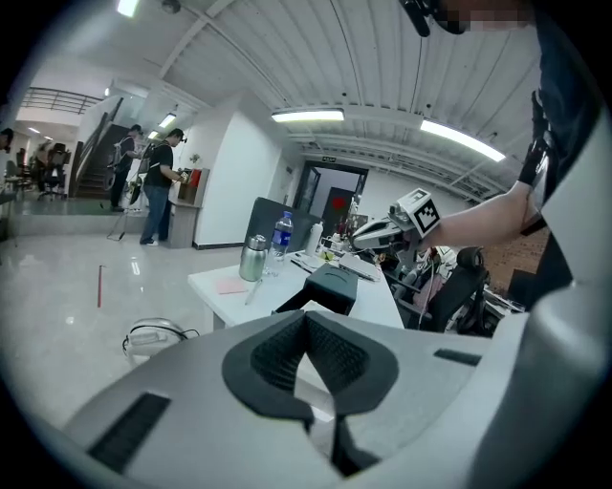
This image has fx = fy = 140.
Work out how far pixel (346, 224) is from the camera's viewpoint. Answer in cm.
152.6 cm
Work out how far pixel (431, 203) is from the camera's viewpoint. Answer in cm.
22.3 cm
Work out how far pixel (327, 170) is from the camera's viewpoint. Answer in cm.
392.1 cm
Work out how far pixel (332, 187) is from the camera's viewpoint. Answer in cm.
388.7 cm
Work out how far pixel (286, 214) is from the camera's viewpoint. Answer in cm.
47.8 cm
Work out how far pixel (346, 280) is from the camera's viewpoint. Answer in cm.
47.8 cm
